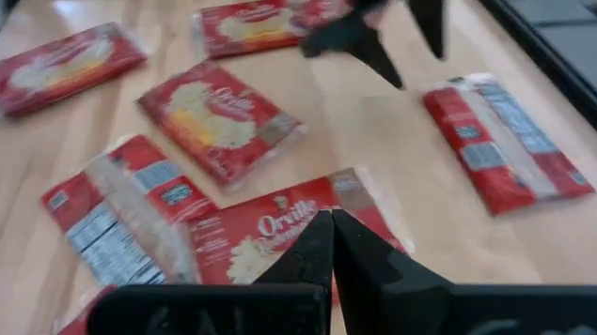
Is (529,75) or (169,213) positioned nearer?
(169,213)

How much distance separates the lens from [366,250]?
73mm

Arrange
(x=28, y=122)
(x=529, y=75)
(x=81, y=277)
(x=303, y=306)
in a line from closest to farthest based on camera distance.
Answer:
(x=303, y=306), (x=81, y=277), (x=28, y=122), (x=529, y=75)

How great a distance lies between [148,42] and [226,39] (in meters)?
0.109

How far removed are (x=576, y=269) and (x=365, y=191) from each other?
185 millimetres

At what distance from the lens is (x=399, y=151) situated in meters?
0.319

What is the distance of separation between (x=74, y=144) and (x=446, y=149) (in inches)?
15.26

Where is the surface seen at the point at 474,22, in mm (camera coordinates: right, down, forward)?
(267, -222, 461)

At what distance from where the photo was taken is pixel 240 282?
0.223 metres

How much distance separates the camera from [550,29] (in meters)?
1.938

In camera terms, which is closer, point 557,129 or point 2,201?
point 2,201

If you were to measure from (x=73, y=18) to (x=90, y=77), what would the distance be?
0.163 m

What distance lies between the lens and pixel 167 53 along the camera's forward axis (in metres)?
0.400

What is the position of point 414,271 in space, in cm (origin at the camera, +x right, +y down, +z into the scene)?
(2.4, 2.2, 6.2)

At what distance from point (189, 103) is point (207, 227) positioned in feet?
0.501

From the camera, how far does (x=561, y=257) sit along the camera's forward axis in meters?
0.259

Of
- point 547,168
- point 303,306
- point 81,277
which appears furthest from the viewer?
point 547,168

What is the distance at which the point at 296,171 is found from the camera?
0.302m

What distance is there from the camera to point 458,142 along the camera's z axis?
0.312m

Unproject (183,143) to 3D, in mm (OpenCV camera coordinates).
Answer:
(-114, -24, 304)

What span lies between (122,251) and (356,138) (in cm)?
24.1

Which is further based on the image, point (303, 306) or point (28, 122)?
point (28, 122)

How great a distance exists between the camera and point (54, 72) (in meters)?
0.352
